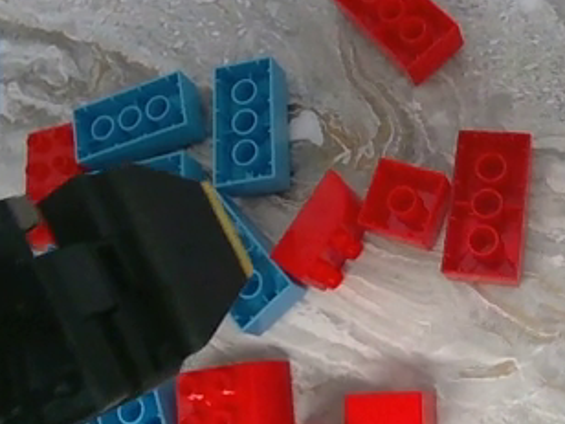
Vertical direction of the long red lego at 419,35 from the square red lego at 408,199 in the frame: up
For the long red lego at 419,35 to be centred across the width of the image, it must move to the left.
